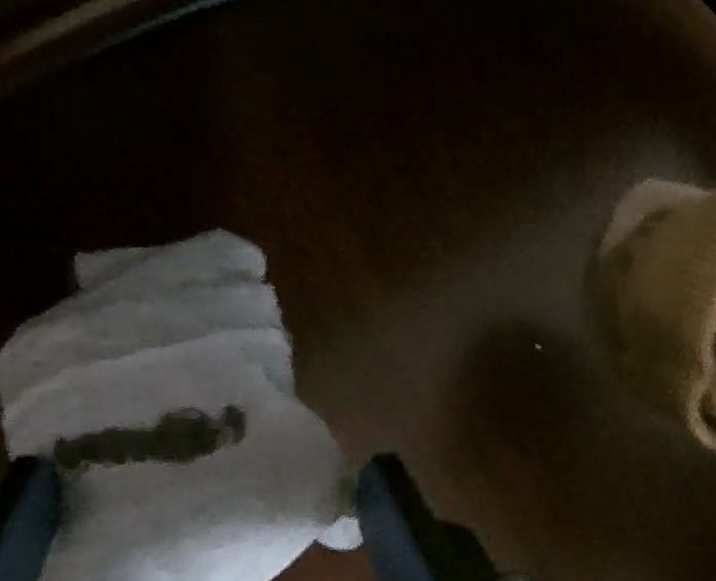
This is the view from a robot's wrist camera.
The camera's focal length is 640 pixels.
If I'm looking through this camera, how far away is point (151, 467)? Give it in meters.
0.109 meters
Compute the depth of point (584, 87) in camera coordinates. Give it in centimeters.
18.9 centimeters
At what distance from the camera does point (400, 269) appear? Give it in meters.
0.157 meters
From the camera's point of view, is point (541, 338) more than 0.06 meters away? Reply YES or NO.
YES
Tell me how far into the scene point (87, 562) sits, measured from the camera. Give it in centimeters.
9.8 centimeters
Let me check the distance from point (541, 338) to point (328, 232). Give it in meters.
0.061 meters
